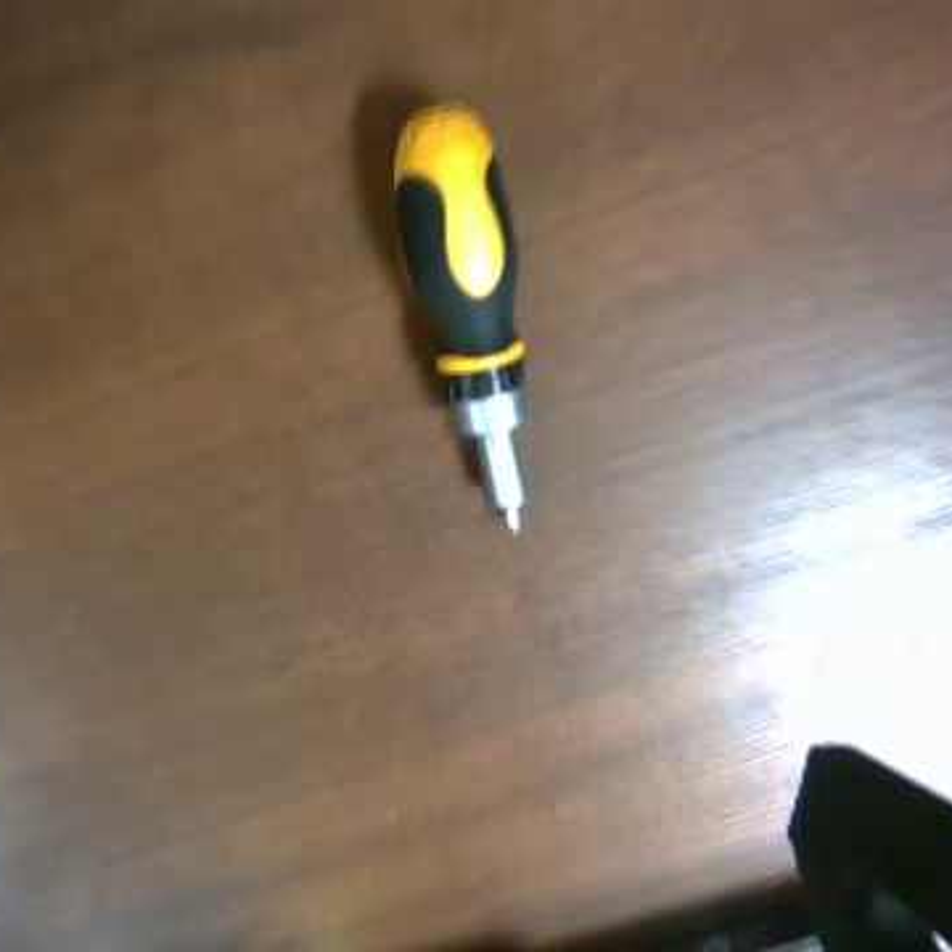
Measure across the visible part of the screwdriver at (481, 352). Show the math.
Real span ≈ 12.1 cm
Opposite edges: (428, 110), (520, 523)
Span in the image = √((520 - 428)² + (523 - 110)²) = 423 px
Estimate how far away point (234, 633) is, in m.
0.281
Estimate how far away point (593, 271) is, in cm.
24.3
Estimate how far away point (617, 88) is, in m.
0.230
